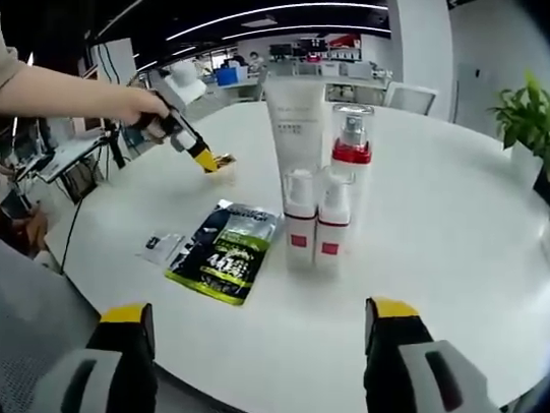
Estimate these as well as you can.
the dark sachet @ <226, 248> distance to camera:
26.8 centimetres
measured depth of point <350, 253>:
25.0 centimetres
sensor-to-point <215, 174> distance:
44.8 centimetres
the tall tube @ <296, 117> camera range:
19.4 centimetres
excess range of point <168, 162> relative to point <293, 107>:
35.6 centimetres
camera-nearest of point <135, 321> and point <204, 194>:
point <135, 321>
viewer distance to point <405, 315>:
7.8 centimetres
